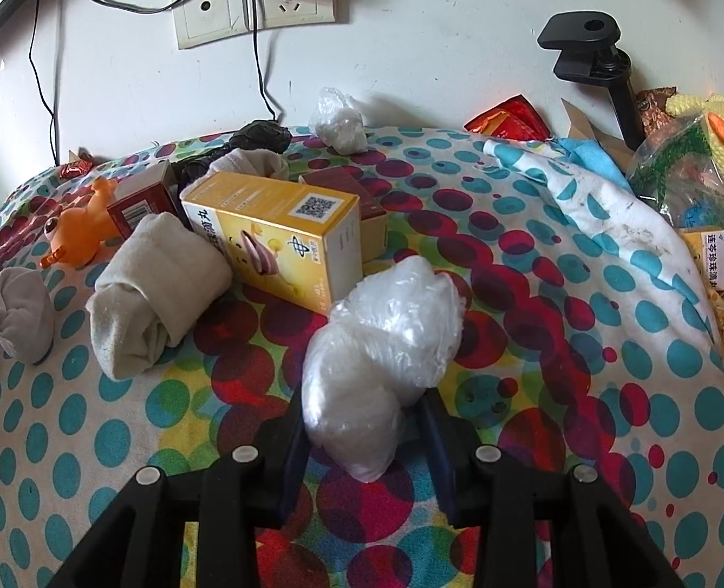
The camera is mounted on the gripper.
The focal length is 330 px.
the dotted tablecloth near <533, 362> range from camera - 0.134 m.
est. distance the dotted tablecloth near <533, 362> to the yellow box near <284, 236> - 0.121 m.
depth margin the orange toy near <80, 231> over the crumpled white plastic bag near <386, 328> - 0.068 m.
camera range to the spot at <527, 187> - 0.233 m.
direct distance the rolled beige sock near <154, 291>–the orange toy near <80, 231> - 0.131 m.
